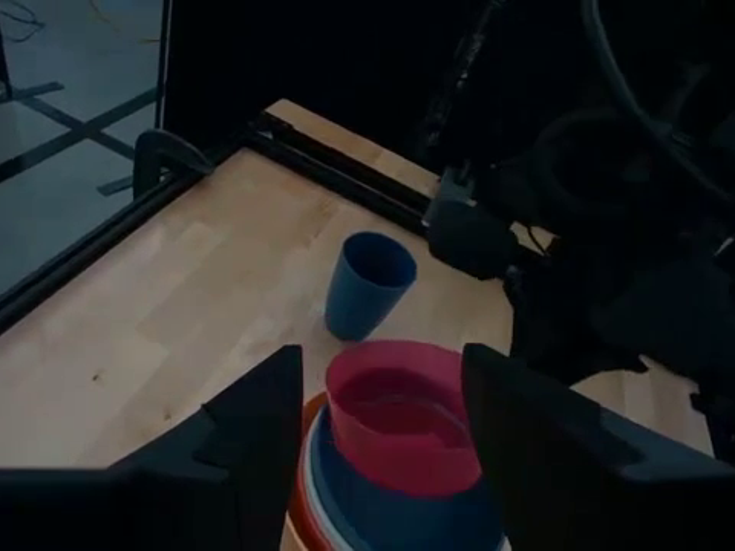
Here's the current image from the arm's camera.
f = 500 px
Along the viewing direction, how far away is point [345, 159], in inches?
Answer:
30.5 in
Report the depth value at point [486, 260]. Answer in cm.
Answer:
27.4 cm
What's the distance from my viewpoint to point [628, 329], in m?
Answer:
0.222 m
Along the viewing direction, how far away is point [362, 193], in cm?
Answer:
73.7 cm
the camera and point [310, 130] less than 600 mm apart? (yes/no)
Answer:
no
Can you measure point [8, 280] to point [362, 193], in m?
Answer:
1.169 m
